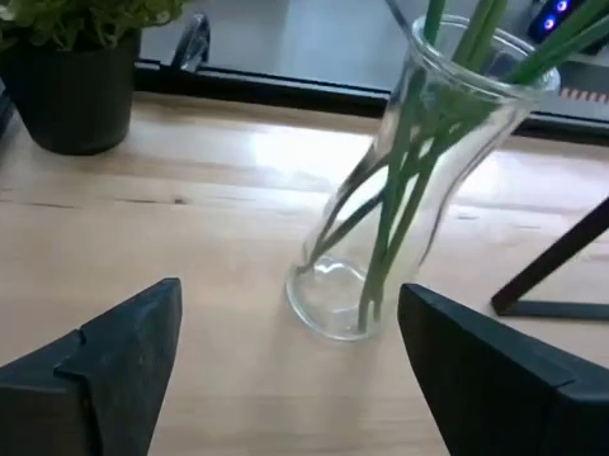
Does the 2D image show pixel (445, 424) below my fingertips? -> yes
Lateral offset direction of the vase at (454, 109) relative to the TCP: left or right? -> right
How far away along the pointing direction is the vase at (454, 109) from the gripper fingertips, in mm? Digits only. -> 31
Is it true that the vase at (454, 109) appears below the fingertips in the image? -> no
